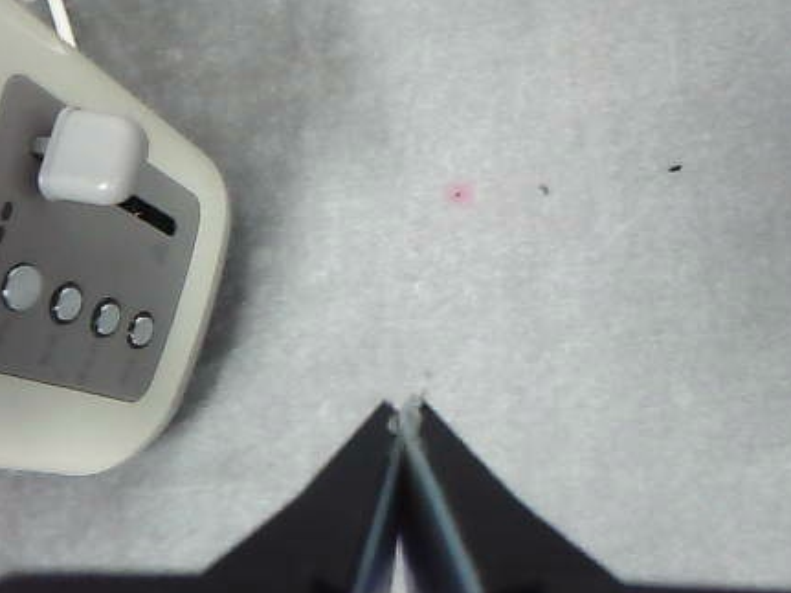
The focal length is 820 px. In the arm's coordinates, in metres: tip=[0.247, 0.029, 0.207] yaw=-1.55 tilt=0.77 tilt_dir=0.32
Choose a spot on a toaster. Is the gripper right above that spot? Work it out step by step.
Toaster: at (22, 234)
Going straight down, the gripper lands at: (555, 505)
Offset right in the picture ≈ -0.136 m
Offset up in the picture ≈ 0.069 m
Picture right, in the arm's axes = (cos(yaw), sin(yaw)) = (cos(-1.55), sin(-1.55)) = (0.021, -1.000)
Picture up, in the arm's axes = (-sin(yaw), cos(yaw)) = (1.000, 0.021)
Move = offset right × picture right + offset up × picture up = -0.136 × (0.021, -1.000) + 0.069 × (1.000, 0.021) = (0.066, 0.137) m
Target = tip + move = (0.247, 0.029) + (0.066, 0.137) = (0.313, 0.166) m
Length of the move = √(0.066² + 0.137²) = 0.152 m
Lined up (within 0.02 m)? 0.152 ≥ 0.02, so no
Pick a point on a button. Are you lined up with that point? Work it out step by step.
Button: at (22, 283)
Going straight down, the gripper lands at: (555, 505)
Offset right in the picture ≈ -0.138 m
Offset up in the picture ≈ 0.056 m
Picture right, in the arm's axes = (cos(yaw), sin(yaw)) = (cos(-1.55), sin(-1.55)) = (0.021, -1.000)
Picture up, in the arm's axes = (-sin(yaw), cos(yaw)) = (1.000, 0.021)
Move = offset right × picture right + offset up × picture up = -0.138 × (0.021, -1.000) + 0.056 × (1.000, 0.021) = (0.053, 0.139) m
Target = tip + move = (0.247, 0.029) + (0.053, 0.139) = (0.300, 0.168) m
Length of the move = √(0.053² + 0.139²) = 0.149 m
Lined up (within 0.02 m)? 0.149 ≥ 0.02, so no
